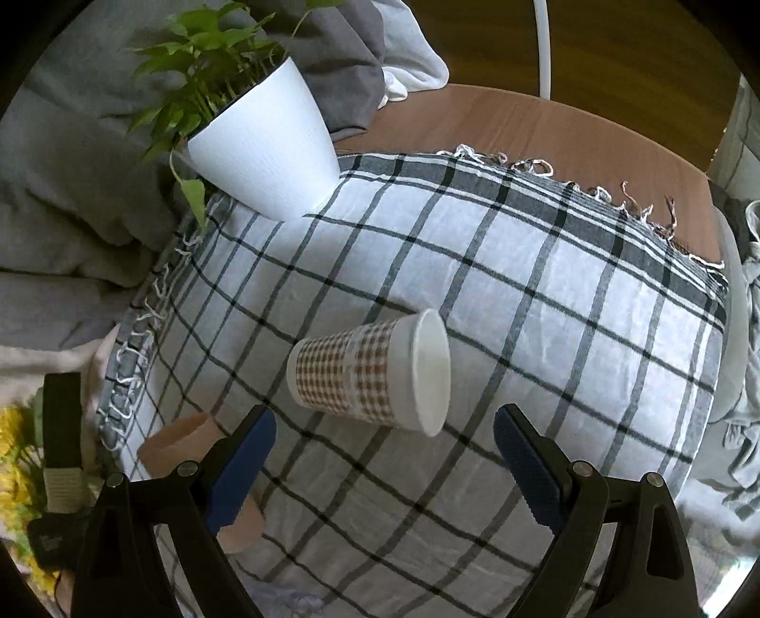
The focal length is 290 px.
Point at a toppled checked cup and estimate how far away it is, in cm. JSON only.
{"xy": [371, 376], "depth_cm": 15.0}
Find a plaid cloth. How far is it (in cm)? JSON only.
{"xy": [546, 295], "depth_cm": 19.2}
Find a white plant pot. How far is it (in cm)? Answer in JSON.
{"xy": [264, 157], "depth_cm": 20.7}
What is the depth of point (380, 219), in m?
0.26
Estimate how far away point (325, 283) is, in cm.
25.6
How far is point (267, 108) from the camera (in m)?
0.17
